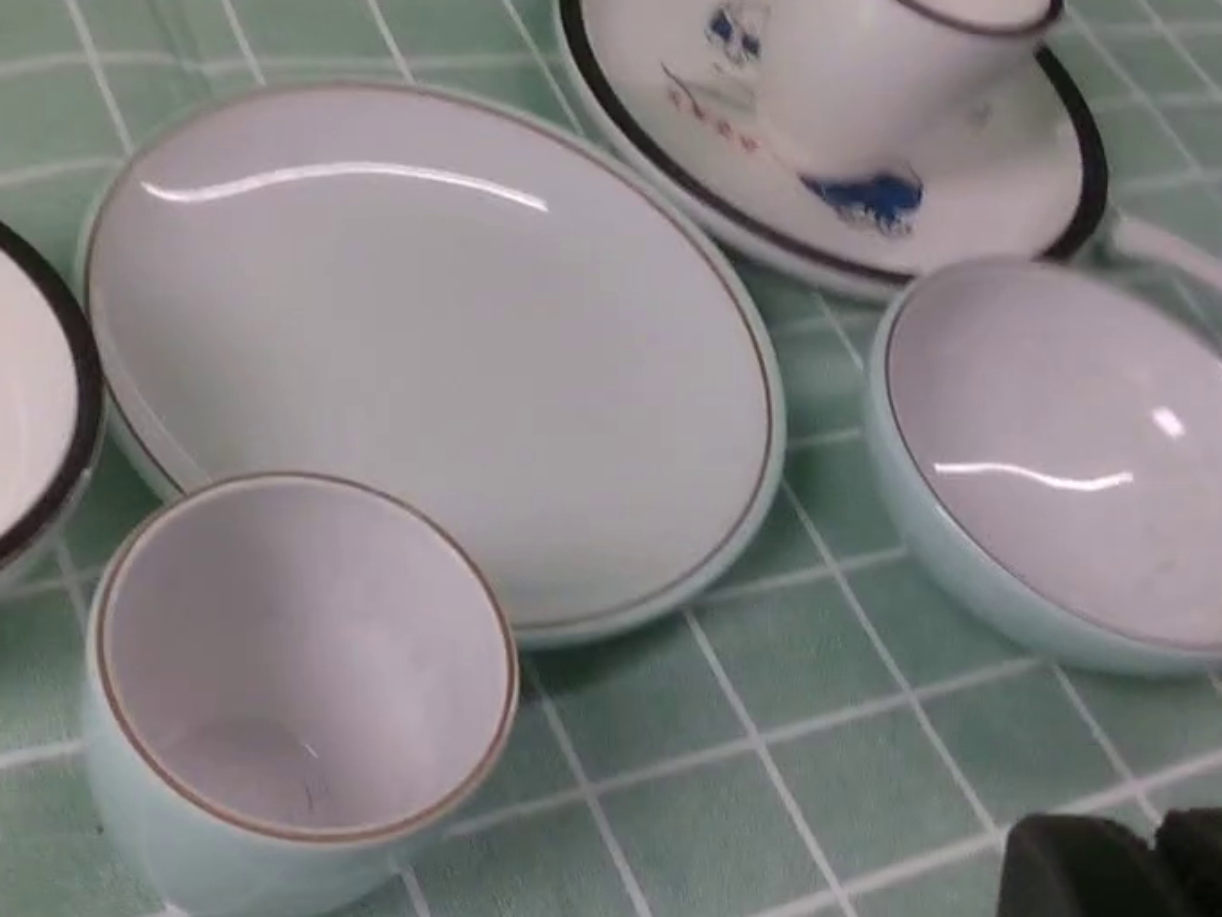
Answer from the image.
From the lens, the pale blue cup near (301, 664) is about 32.2 cm away.
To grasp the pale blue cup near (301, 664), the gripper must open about 7.9 cm.
